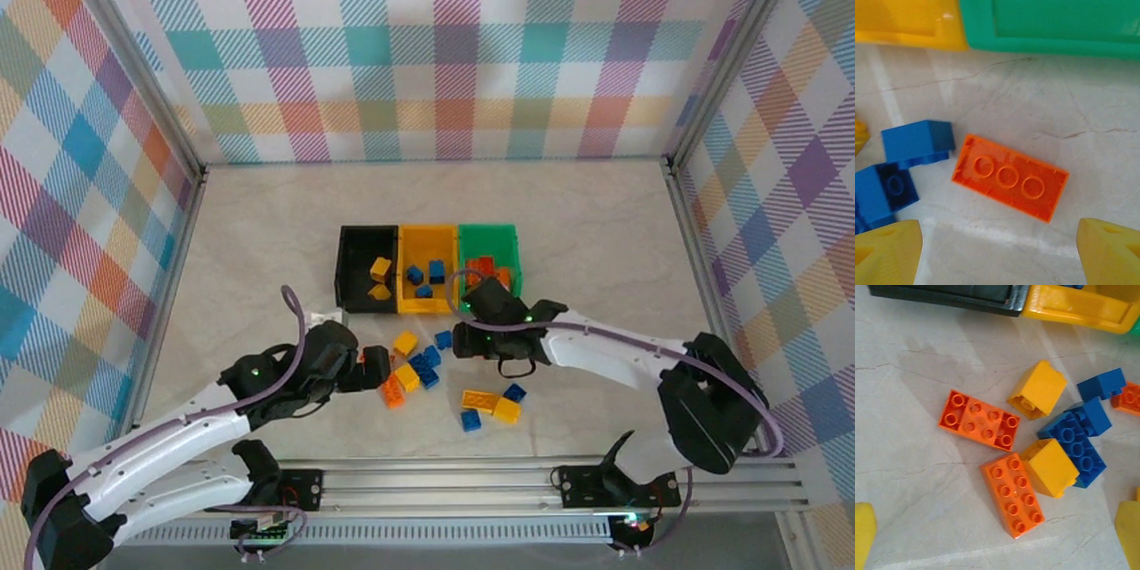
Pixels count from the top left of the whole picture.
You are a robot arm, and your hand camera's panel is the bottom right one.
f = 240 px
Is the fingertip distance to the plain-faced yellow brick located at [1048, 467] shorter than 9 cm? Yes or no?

No.

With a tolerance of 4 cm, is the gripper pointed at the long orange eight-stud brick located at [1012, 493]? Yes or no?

No.

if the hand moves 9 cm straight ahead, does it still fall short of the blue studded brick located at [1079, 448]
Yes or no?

Yes.

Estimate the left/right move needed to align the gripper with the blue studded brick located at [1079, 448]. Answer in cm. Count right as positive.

+7.8

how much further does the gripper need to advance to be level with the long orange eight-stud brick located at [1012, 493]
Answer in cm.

8.3

